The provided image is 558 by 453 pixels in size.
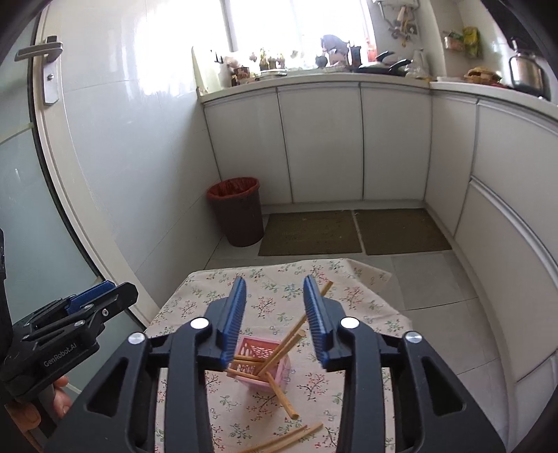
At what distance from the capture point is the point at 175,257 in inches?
31.22

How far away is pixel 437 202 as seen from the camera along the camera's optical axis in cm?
90.8

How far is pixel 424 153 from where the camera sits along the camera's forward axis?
907 mm

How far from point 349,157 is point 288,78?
19.80 inches

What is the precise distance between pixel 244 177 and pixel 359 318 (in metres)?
0.919

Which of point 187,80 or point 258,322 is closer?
point 258,322

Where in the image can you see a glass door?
(20,174)

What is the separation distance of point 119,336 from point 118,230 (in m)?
0.308

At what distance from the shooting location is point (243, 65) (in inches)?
48.70

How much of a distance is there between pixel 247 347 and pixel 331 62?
1653 mm

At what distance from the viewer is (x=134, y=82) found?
49.0 centimetres

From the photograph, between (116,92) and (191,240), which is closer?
(116,92)

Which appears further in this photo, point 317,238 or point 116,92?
point 317,238

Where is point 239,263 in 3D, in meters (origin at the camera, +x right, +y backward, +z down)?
(-0.175, -1.018, 0.160)

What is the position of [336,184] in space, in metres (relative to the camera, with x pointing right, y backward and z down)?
(0.334, -1.127, -0.252)

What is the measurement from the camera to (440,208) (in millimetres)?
871

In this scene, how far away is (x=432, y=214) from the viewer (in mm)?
1013

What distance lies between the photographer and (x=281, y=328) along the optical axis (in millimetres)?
422
